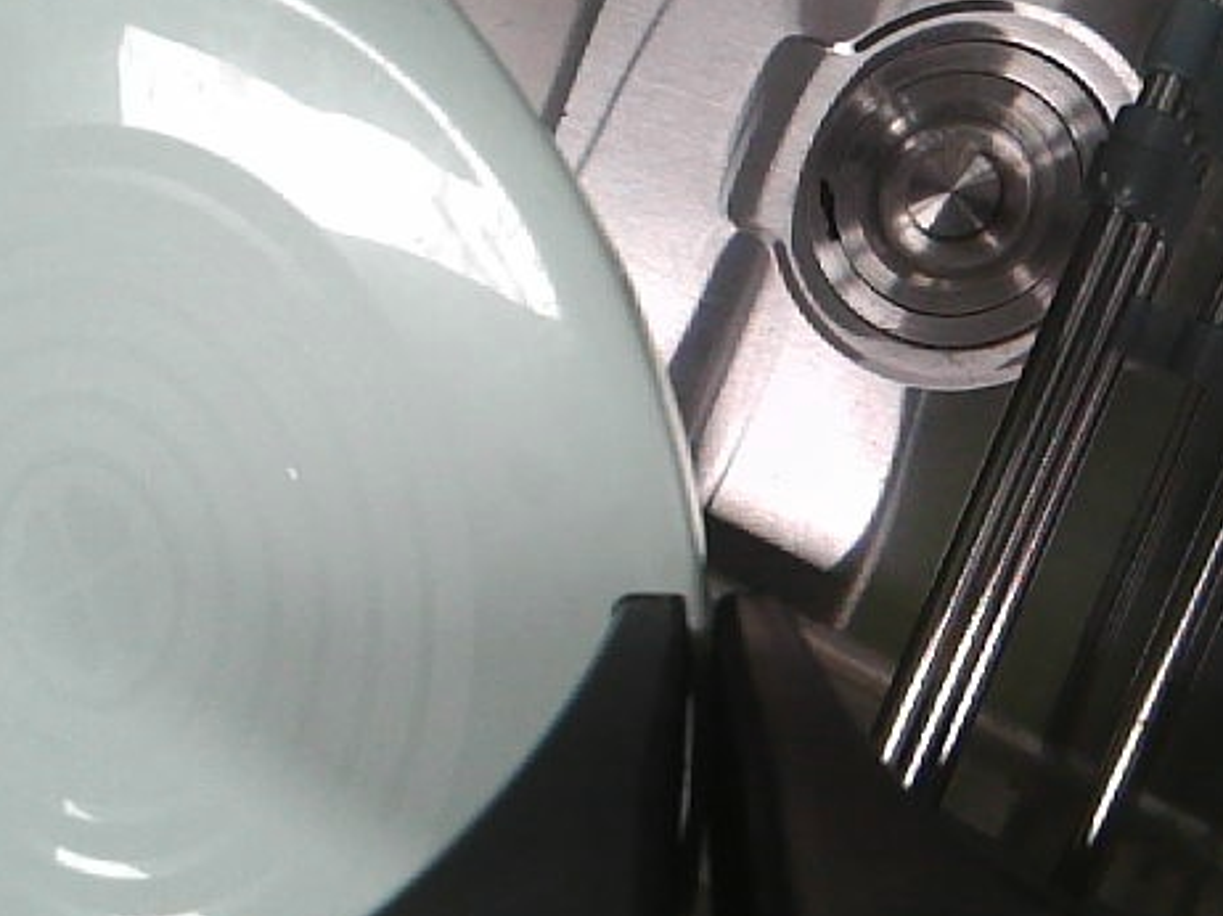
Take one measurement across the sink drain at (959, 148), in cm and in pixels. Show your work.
Physical span ≈ 13.6 cm
Edges: (872, 366), (1017, 5)
Span in the image = √((1017 − 872)² + (366 − 5)²) = 389 px
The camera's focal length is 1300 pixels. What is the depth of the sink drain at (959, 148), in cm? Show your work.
Distance from the camera = focal length × physical span / span in the image = 1300 × 13.6 / 389 = 45.4 cm
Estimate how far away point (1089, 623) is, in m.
0.434
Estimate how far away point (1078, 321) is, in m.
0.319
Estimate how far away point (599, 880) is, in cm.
7.2
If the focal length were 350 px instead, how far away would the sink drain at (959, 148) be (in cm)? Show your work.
Distance from the camera = focal length × physical span / span in the image = 350 × 13.6 / 389 = 12.2 cm
